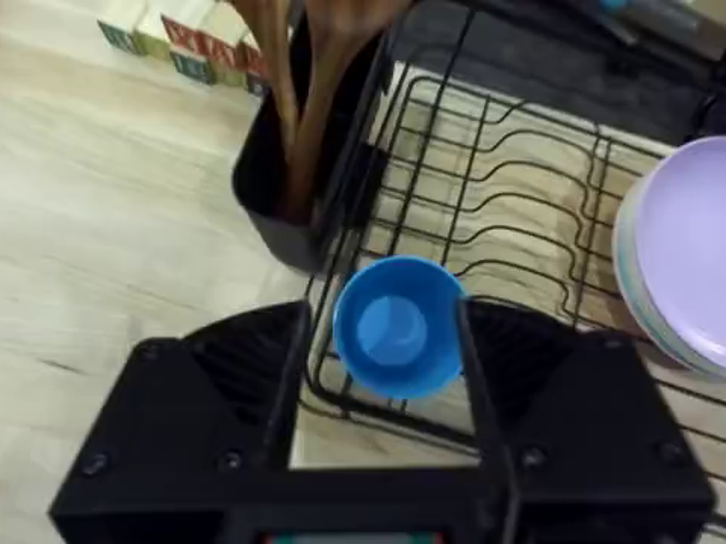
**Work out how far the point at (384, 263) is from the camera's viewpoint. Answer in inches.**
About 14 inches.

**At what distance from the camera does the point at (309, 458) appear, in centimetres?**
About 39 centimetres.

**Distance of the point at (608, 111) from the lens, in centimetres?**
About 148 centimetres.

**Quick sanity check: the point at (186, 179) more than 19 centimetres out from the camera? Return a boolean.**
True

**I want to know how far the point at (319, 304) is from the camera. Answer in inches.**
About 16 inches.

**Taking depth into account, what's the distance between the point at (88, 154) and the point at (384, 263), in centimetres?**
About 25 centimetres.

